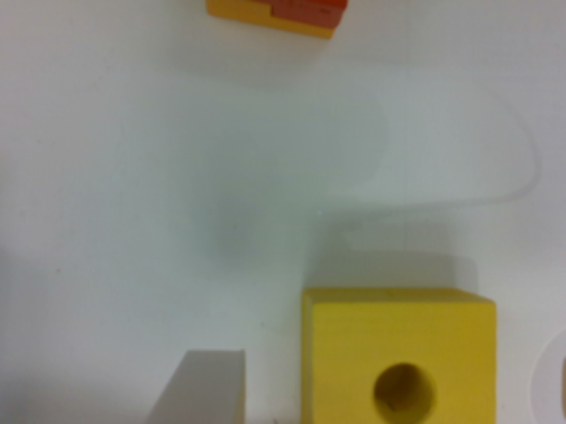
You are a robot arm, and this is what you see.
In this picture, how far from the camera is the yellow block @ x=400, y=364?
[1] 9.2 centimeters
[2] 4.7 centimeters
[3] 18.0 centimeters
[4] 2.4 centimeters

[3]

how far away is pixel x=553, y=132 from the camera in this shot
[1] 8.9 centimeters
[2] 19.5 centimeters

[2]

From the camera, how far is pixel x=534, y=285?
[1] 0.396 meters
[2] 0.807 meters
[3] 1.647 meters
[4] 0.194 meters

[4]

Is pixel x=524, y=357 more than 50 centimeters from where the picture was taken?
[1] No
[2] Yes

[1]

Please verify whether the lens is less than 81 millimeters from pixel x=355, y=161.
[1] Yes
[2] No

[2]

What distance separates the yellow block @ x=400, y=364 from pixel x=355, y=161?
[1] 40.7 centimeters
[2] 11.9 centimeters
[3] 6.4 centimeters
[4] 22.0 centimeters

[3]

